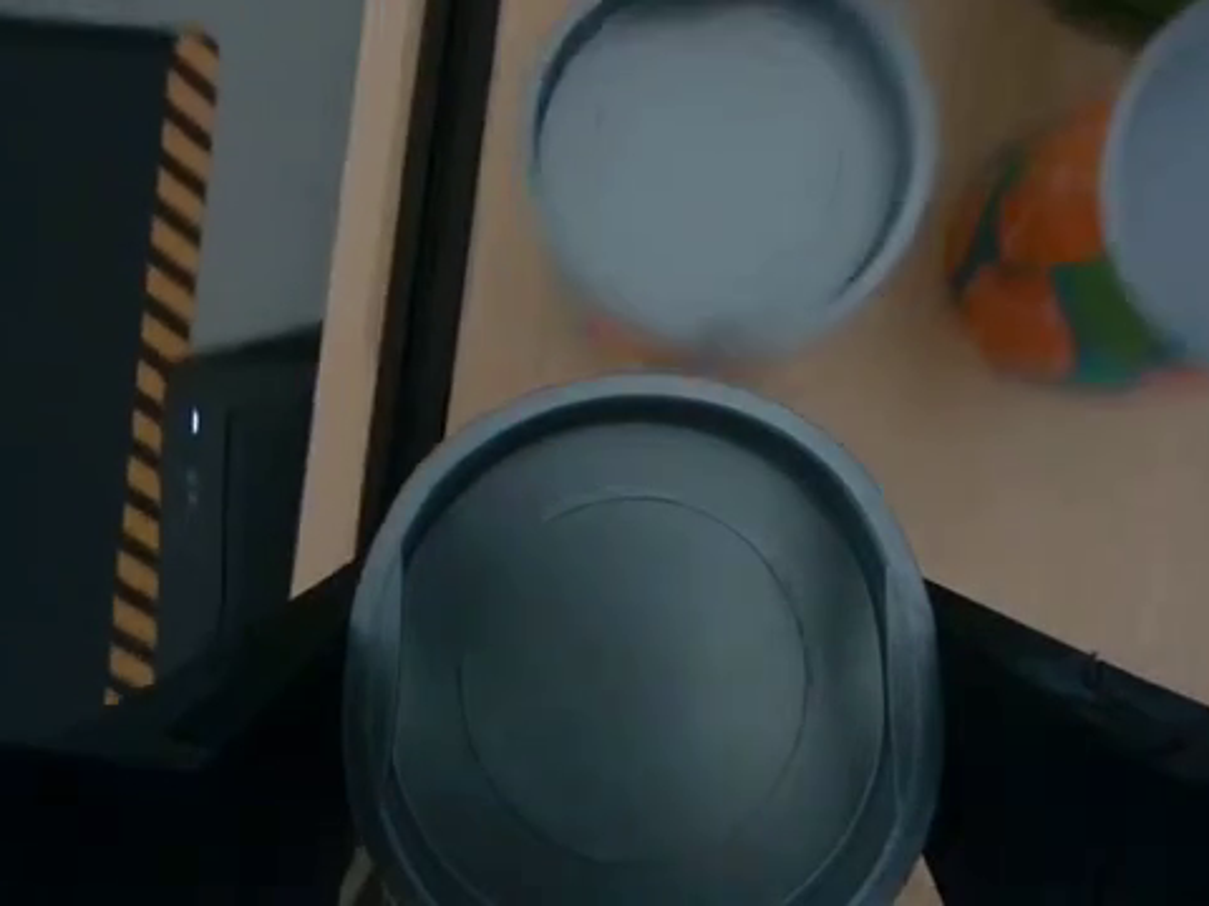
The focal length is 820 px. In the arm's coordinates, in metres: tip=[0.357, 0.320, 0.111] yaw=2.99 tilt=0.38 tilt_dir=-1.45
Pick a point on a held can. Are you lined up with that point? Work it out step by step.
Held can: pixel (623, 640)
Going straight down, the gripper lands at: (642, 602)
Offset right in the picture ~ -0.002 m
Offset up in the picture ~ 0.000 m
Picture right, in the arm's axes = (cos(yaw), sin(yaw)) = (cos(2.99), sin(2.99)) = (-0.989, 0.151)
Picture up, in the arm's axes = (-sin(yaw), cos(yaw)) = (-0.151, -0.989)
Move = offset right * picture right + offset up * picture up = -0.002 * (-0.989, 0.151) + 0.000 * (-0.151, -0.989) = (0.002, 0.000) m
New position = tip + move = (0.357, 0.320) + (0.002, 0.000) = (0.359, 0.320) m
Distance to move = sqrt(0.002**2 + 0.000**2) = 0.002 m
Lined up (within 0.02 m)? 0.002 < 0.02, so yes
